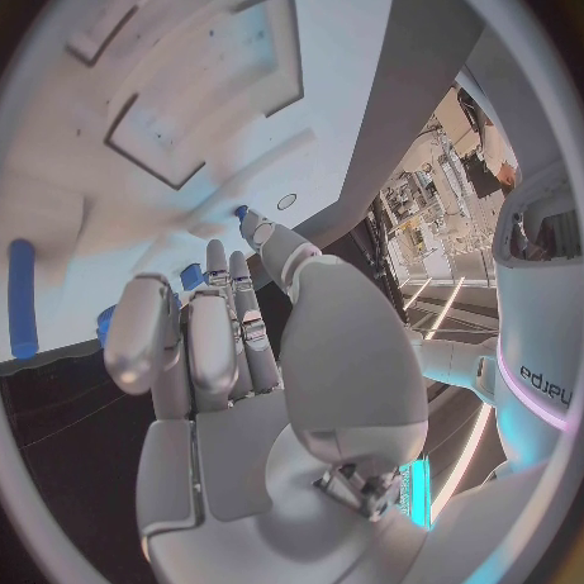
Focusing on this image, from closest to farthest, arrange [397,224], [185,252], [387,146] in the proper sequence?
[185,252] → [387,146] → [397,224]

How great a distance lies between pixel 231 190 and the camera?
4.29 inches

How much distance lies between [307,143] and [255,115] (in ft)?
0.227

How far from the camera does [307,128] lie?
0.318 feet

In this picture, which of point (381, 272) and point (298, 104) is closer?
point (298, 104)

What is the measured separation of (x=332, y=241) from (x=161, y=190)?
0.635m

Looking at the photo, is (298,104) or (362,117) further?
(362,117)

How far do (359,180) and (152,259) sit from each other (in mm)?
279

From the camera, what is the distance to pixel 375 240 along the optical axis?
2.255ft

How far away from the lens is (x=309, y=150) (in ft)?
0.391

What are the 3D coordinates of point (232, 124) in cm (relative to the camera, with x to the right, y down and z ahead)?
(-2.4, -5.5, 5.4)

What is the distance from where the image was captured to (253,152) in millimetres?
91

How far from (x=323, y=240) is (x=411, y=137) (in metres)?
0.351

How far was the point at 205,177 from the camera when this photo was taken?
0.087 meters

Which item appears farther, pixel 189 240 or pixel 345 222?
pixel 345 222

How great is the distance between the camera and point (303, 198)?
0.191 metres

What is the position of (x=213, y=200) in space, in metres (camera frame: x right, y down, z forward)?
(-0.056, -0.053, 0.108)

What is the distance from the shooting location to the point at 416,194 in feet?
8.791

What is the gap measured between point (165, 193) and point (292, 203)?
5.19 inches

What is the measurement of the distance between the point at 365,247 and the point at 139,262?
2.459ft

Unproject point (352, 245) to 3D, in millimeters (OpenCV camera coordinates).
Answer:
(260, -160, 697)

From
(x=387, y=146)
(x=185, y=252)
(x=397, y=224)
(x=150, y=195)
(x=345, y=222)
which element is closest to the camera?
(x=150, y=195)

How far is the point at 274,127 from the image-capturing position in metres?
0.082
